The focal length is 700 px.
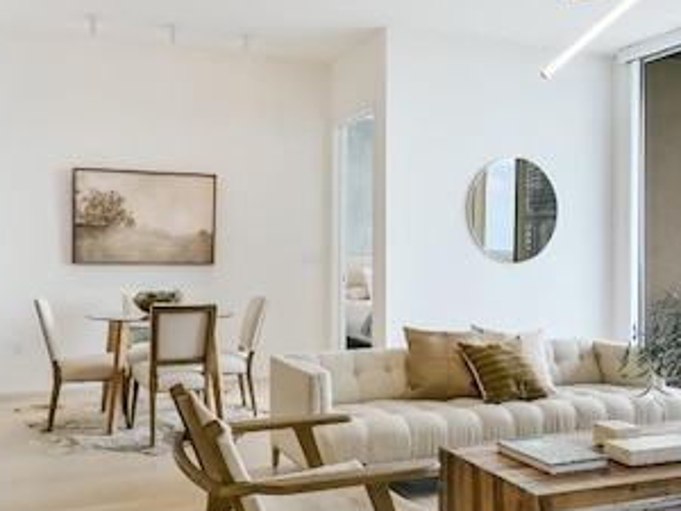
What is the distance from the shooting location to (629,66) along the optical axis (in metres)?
6.34

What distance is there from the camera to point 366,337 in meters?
6.27

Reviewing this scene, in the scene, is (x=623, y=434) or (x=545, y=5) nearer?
(x=623, y=434)

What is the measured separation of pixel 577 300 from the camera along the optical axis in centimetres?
627

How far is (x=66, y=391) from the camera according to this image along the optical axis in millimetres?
6110

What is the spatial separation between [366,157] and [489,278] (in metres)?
1.61

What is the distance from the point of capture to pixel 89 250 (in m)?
6.08

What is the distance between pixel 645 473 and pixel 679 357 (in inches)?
28.8

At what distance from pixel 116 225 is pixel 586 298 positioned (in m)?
4.24

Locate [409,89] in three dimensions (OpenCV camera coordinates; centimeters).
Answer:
(57, -135, 570)

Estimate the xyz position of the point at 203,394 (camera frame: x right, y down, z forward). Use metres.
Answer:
(-0.95, 0.96, 4.84)

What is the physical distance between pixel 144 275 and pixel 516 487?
4.58 metres

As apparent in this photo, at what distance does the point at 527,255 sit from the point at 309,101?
2555 millimetres

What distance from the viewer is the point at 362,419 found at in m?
3.38

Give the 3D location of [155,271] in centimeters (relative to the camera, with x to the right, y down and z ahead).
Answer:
(-167, 15, 632)

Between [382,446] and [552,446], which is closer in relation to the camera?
[552,446]

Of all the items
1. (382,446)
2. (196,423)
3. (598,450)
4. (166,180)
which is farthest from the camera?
(166,180)

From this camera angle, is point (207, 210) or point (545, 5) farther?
point (207, 210)

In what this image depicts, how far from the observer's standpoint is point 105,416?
17.0 feet

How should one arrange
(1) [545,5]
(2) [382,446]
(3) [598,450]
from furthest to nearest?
(1) [545,5], (2) [382,446], (3) [598,450]

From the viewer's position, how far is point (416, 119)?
18.7ft

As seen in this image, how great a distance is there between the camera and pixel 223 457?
2.05 metres

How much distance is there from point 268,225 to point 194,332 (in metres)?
2.18
